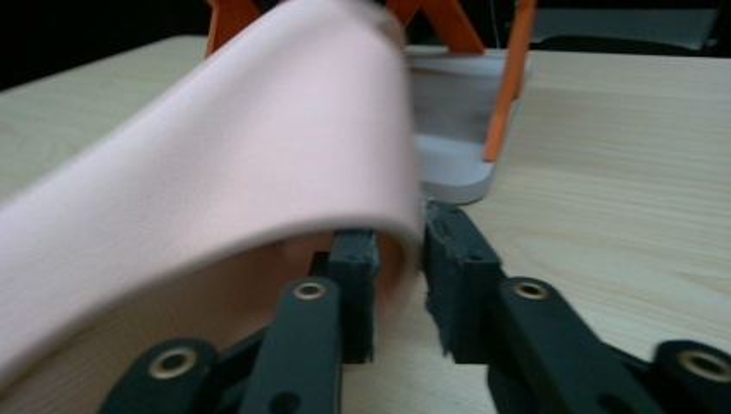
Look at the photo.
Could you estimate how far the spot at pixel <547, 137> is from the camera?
27.0cm.

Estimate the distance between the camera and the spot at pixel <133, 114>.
36.1cm.

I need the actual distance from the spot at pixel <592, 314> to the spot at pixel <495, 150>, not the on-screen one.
10.4cm.

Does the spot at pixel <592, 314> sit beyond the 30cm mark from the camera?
No.

